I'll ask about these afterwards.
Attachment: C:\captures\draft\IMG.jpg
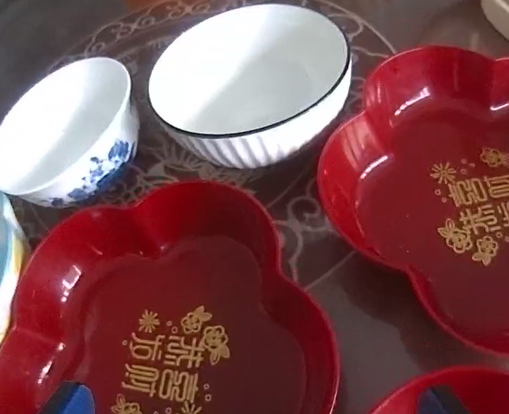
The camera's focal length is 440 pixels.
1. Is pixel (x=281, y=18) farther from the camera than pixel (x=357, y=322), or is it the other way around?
pixel (x=281, y=18)
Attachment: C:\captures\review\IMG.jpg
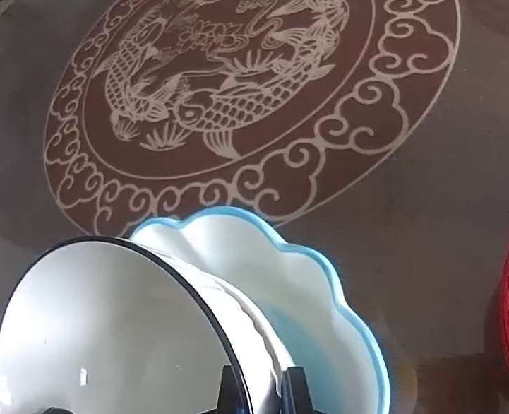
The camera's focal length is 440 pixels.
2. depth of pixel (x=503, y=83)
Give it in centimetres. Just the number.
20.2
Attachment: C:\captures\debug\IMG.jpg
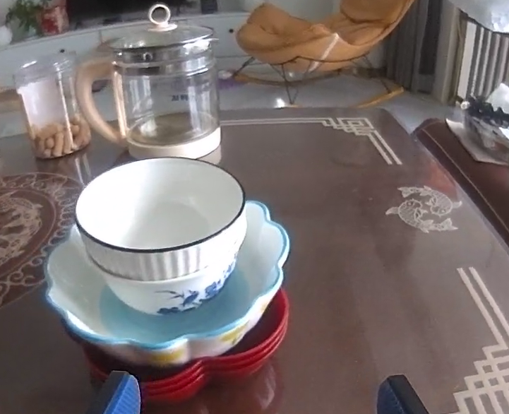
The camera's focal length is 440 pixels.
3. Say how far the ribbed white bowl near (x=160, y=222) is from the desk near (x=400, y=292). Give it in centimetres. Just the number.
22.9
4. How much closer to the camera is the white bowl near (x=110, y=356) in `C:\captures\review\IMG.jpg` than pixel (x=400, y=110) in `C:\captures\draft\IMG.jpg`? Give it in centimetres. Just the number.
8.8
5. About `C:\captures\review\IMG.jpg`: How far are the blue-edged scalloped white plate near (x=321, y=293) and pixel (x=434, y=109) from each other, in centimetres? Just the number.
12.7
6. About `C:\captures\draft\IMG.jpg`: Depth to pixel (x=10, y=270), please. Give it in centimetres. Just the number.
20.8
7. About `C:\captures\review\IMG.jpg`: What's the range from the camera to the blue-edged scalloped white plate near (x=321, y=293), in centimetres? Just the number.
15.3
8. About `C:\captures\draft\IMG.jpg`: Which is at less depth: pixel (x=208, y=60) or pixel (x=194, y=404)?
pixel (x=194, y=404)
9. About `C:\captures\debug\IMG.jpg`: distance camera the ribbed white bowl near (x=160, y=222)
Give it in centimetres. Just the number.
31.6
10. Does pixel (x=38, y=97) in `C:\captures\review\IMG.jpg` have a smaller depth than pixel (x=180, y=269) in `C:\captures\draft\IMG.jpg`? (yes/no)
no
